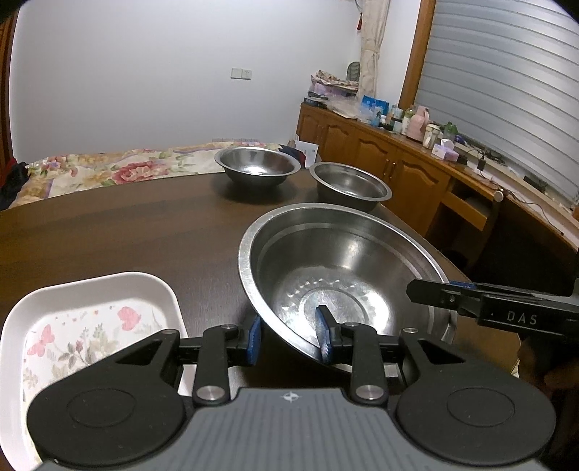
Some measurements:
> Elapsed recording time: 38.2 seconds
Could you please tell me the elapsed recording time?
The elapsed recording time is 38.2 seconds.
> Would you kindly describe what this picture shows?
A black gripper is at a large metal bowl over a dark table, with two smaller metal bowls behind it, a white floral dish to the left, and wooden cabinets in the background.
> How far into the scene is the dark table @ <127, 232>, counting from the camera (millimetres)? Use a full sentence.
In this image, the depth of the dark table @ <127, 232> is roughly 265 mm.
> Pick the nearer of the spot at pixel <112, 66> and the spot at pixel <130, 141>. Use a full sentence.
Comparing the spot at pixel <112, 66> and the spot at pixel <130, 141>, the smaller distance from the camera belongs to the spot at pixel <112, 66>.
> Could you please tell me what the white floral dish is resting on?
The white floral dish is resting on the dark brown table.
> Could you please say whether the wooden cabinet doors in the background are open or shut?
The wooden cabinet doors that can be seen clearly are shut.
